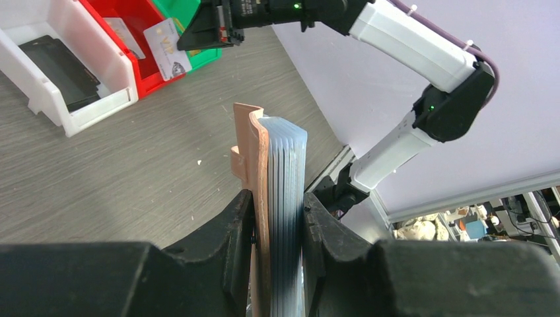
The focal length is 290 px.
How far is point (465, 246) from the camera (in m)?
0.034
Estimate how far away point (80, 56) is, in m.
0.438
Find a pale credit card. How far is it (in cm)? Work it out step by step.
Pixel: (162, 35)
Opposite edges: (157, 24), (178, 75)
Apparent size = sqrt((178 - 157)^2 + (75 - 24)^2) = 55 px
True size: about 8.2 cm
Distance = focal length * true size / apparent size = 290 * 8.2 / 55 = 43.2 cm
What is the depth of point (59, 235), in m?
0.349
